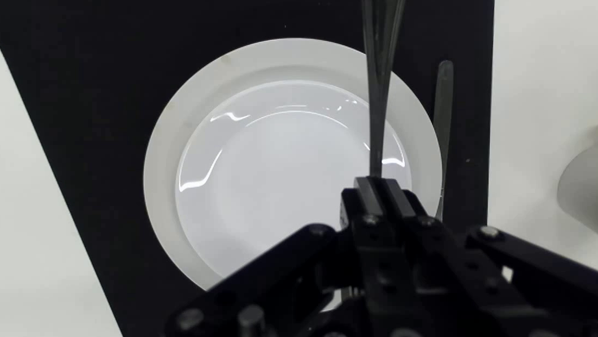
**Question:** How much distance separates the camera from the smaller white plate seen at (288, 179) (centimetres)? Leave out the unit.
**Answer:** 33.2

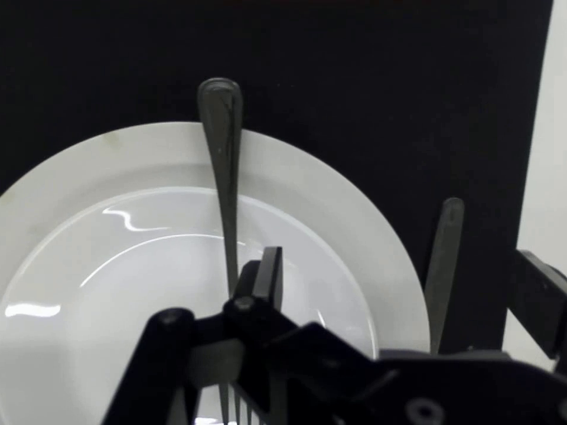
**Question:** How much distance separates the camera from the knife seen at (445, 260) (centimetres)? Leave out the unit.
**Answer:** 23.2

